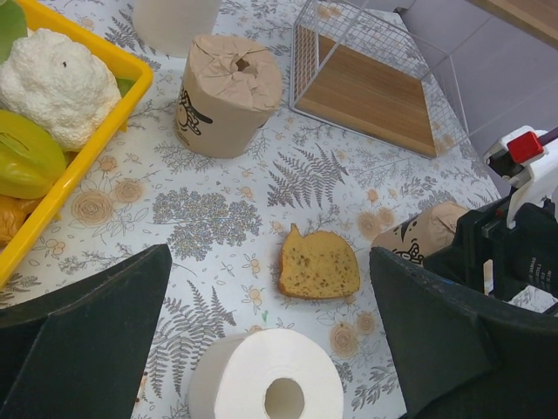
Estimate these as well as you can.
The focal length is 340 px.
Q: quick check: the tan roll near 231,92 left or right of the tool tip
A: Left.
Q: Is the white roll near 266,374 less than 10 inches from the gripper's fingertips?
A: Yes.
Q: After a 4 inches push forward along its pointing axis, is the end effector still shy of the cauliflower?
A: Yes.
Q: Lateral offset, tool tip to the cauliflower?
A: 7.6 inches to the left.
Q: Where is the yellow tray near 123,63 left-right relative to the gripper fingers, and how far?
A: 6.5 inches to the left.
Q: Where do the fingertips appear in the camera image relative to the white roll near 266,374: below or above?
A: Above.
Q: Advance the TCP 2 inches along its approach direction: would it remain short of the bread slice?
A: Yes.
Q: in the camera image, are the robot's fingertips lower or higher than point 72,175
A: Lower.
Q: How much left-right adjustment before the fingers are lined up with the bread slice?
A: 2.2 inches to the right.
